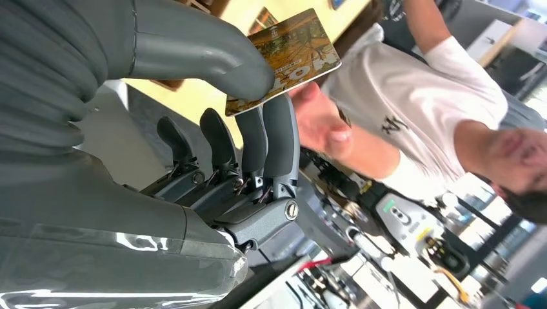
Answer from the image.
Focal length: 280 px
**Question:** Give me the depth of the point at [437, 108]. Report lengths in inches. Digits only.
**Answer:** 25.6

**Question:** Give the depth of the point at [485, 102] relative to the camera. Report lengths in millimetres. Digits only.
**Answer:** 642

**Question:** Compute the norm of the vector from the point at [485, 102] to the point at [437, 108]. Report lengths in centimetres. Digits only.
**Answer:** 11.0

